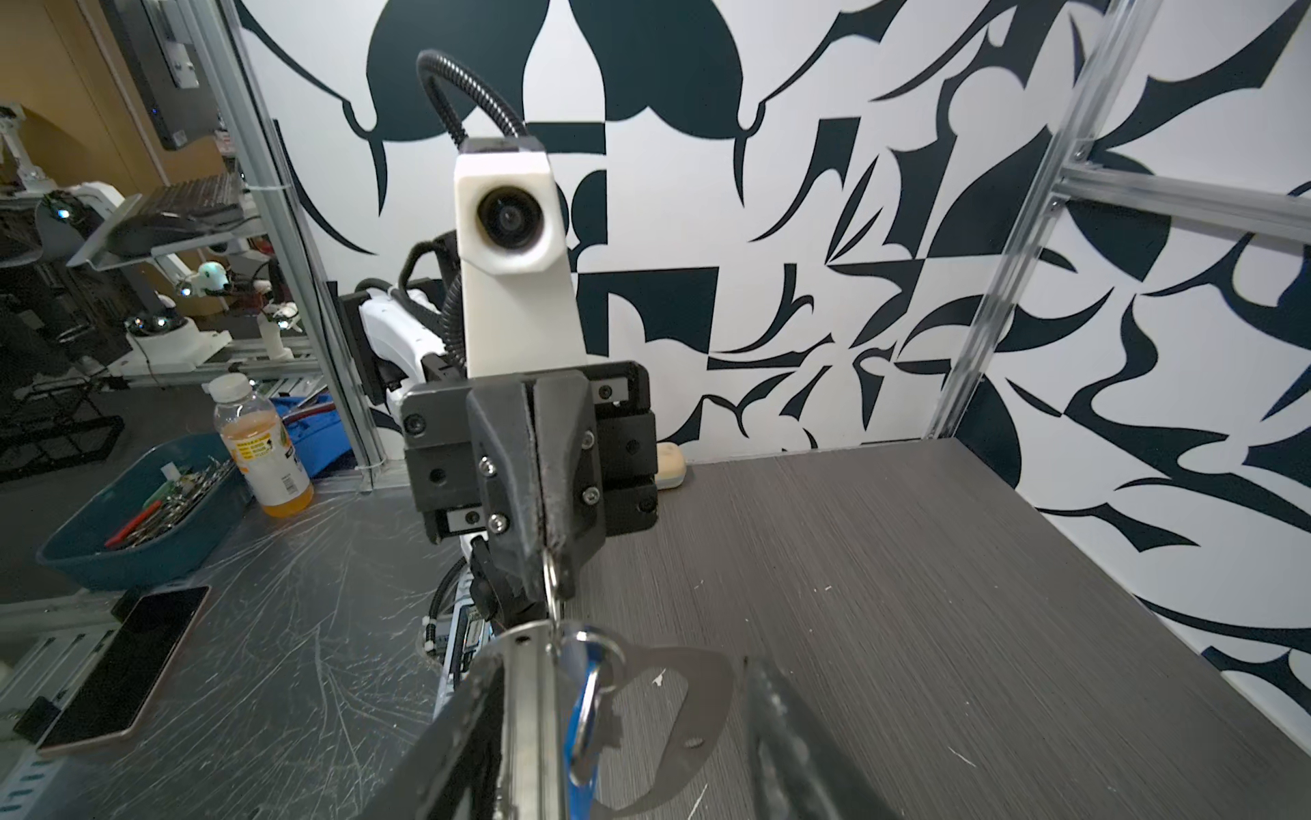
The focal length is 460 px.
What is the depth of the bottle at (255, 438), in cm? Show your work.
Real size: about 19.8 cm
Opposite edges: (222, 376), (296, 512)
Size in pixels = sqrt((296 - 222)^2 + (512 - 376)^2) = 155 px
Distance from the camera = focal length * real size / size in pixels = 460 * 19.8 / 155 = 58.8 cm
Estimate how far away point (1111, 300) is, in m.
0.61
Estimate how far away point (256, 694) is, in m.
0.47
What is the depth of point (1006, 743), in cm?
44.6
